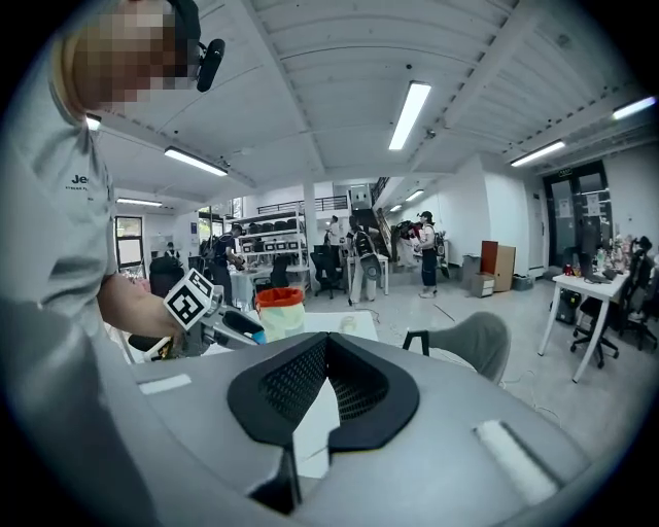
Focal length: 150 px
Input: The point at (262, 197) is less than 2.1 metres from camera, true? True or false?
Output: False.
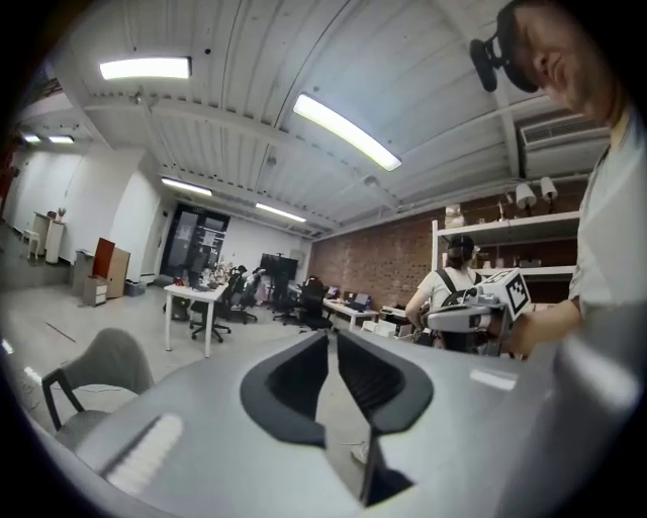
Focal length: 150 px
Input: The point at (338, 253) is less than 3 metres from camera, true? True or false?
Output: False.
